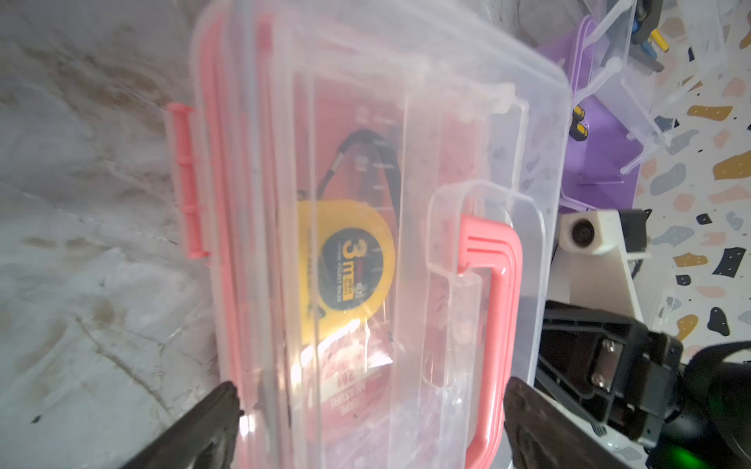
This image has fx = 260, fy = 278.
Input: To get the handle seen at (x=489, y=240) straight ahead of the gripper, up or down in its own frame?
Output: up
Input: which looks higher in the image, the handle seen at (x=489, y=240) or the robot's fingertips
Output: the handle seen at (x=489, y=240)
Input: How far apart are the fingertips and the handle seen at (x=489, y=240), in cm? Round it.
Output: 8 centimeters
